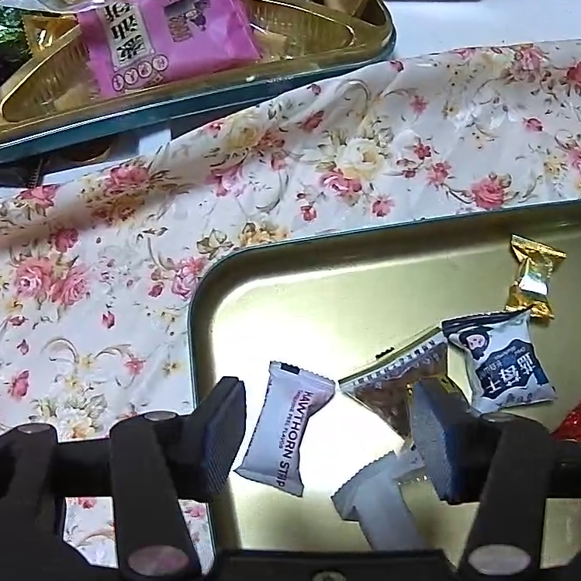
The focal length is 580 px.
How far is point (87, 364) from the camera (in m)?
0.304
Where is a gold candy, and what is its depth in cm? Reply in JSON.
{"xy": [532, 274], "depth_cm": 32.4}
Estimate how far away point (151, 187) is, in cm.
33.3
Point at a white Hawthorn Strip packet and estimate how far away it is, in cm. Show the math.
Pixel: (284, 427)
Endpoints: (267, 485), (305, 370)
Apparent size = sqrt((305 - 267)^2 + (485 - 370)^2) = 121 px
True size: about 6.2 cm
Depth = focal length * true size / apparent size = 580 * 6.2 / 121 = 29.7 cm
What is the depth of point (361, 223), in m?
0.343
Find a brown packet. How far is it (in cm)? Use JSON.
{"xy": [392, 382], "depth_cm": 28.6}
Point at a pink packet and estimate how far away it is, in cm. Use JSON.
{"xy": [164, 33], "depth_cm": 32.7}
